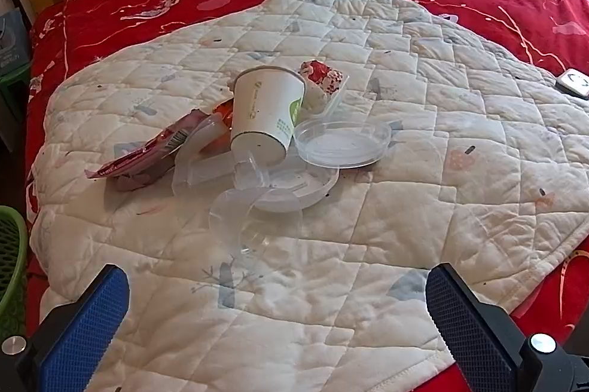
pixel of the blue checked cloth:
Not in the image
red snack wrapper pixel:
column 150, row 153
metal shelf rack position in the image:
Not in this picture
